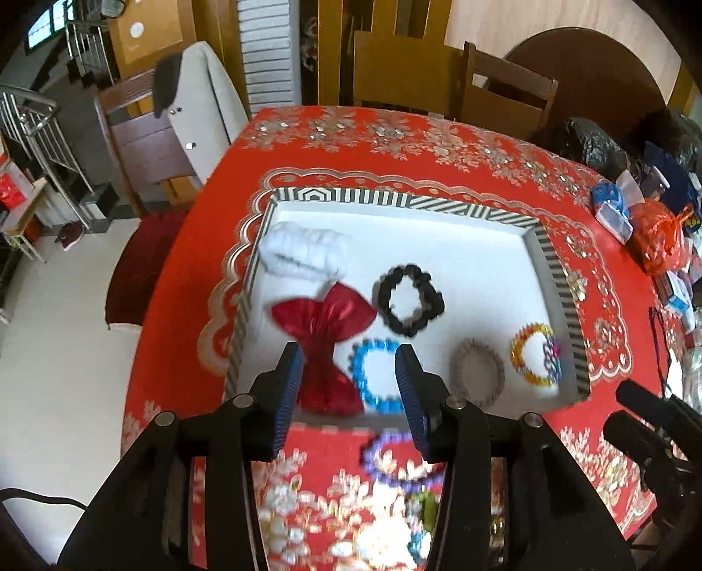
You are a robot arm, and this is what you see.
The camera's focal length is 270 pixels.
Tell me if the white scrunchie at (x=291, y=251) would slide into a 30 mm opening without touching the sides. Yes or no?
no

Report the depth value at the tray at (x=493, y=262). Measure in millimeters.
Close to 279 mm.

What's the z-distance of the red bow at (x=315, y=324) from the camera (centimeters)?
It's 21.3 cm away.

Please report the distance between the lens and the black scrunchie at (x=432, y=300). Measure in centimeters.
Close to 24.2 cm.

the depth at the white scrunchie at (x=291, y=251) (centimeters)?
Maybe 23.1 cm.

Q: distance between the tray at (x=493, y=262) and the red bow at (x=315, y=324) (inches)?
approx 8.4 in

